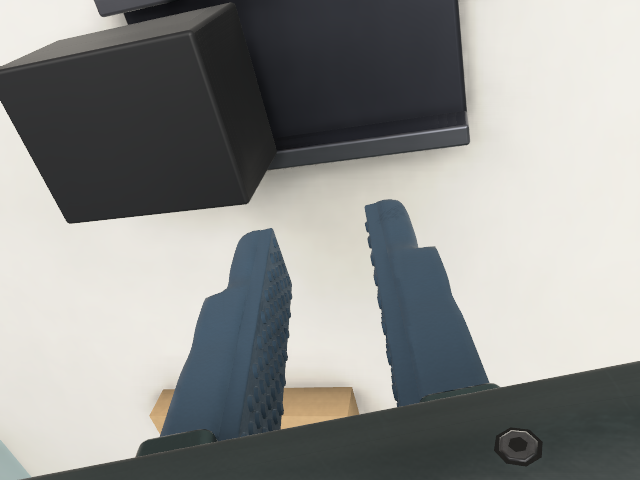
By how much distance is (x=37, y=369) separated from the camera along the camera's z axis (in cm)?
51.9

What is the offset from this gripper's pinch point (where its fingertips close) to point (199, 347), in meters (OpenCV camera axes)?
(-0.026, 0.020, -0.044)

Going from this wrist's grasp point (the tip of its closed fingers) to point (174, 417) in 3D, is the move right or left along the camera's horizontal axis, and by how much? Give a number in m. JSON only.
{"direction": "left", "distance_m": 0.027}

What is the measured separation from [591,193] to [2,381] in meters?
0.554

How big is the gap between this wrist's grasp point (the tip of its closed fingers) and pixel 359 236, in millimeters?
216

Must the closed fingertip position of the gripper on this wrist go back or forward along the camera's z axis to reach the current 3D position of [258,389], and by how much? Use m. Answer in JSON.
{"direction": "back", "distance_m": 0.053}

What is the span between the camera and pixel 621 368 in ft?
0.200

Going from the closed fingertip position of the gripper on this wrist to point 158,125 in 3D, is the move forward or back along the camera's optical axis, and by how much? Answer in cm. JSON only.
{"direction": "forward", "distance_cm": 7.9}

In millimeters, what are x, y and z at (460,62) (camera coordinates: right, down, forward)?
(74, -93, 283)

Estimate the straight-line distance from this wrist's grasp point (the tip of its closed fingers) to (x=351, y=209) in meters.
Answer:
0.206

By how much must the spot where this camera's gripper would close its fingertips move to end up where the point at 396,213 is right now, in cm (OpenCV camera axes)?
(1.7, -0.8, -1.7)

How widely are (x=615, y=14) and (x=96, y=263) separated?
0.382 meters

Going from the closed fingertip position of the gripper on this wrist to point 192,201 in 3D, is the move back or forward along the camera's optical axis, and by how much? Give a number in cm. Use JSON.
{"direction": "forward", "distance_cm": 9.8}

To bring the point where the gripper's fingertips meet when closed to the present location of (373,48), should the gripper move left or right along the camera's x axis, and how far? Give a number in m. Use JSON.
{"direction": "right", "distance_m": 0.026}

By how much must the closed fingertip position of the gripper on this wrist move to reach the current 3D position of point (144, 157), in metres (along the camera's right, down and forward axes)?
(-0.081, -0.039, 0.089)

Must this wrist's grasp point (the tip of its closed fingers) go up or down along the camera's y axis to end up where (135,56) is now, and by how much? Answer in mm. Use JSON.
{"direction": "up", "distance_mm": 75}

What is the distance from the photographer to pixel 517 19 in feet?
0.904

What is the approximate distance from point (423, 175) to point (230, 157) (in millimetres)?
143

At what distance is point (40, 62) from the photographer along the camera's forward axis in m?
0.225

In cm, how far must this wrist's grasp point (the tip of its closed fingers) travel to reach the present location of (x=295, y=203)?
21.1
